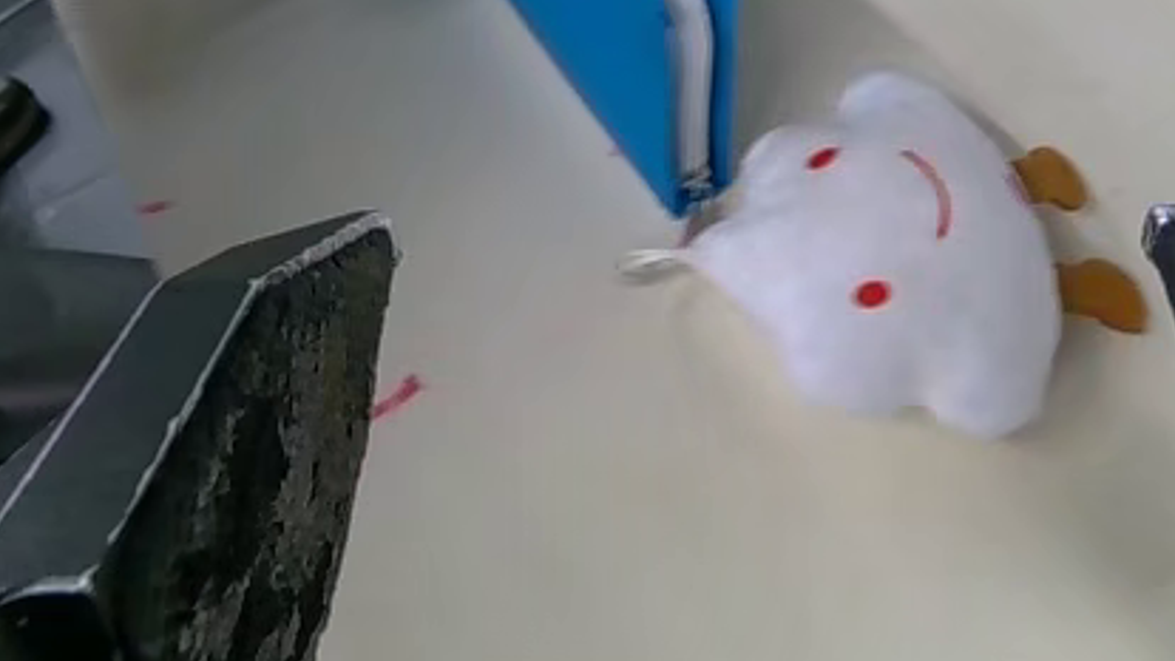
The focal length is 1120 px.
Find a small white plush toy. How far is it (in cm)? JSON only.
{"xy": [881, 242], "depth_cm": 23.7}
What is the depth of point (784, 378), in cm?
26.2
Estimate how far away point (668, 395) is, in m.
0.26
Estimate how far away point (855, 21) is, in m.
0.32
